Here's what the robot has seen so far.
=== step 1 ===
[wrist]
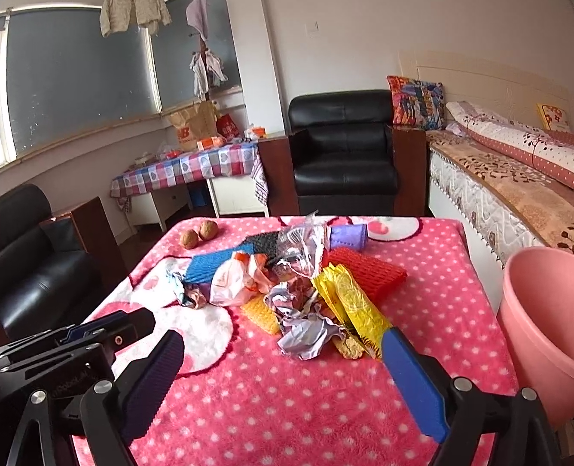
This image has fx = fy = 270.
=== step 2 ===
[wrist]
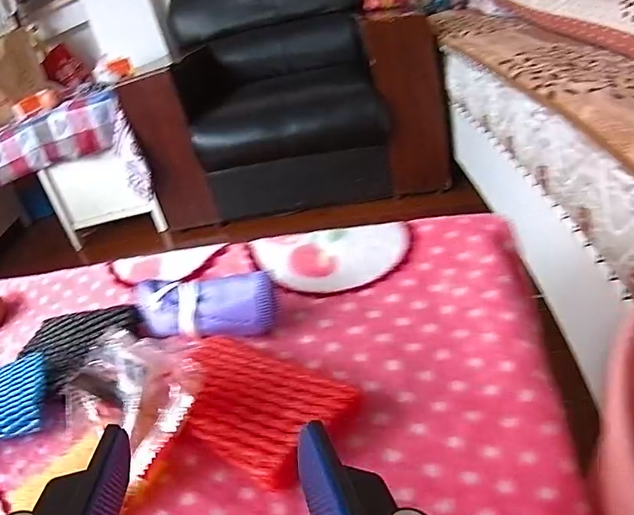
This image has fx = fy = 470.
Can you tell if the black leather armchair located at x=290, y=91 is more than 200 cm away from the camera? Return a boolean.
False
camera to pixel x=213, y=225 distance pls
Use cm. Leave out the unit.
149.6
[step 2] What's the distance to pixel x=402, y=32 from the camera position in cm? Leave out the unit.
115.0
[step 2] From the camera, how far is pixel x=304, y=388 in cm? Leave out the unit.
21.6
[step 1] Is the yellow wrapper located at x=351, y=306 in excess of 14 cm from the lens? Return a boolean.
True
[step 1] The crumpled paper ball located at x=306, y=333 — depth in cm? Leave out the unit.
21.7
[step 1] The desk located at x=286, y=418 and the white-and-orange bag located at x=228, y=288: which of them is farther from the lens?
white-and-orange bag
